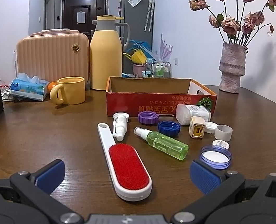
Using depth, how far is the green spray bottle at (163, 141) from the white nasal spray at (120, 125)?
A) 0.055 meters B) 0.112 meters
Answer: B
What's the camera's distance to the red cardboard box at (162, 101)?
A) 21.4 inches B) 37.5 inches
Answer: A
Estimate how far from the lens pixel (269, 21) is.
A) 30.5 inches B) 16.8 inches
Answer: A
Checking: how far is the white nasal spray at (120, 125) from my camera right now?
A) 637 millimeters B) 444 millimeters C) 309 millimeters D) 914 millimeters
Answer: B
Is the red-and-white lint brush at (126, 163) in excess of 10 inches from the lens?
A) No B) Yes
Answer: B
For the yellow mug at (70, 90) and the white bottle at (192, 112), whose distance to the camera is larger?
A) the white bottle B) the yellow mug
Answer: B
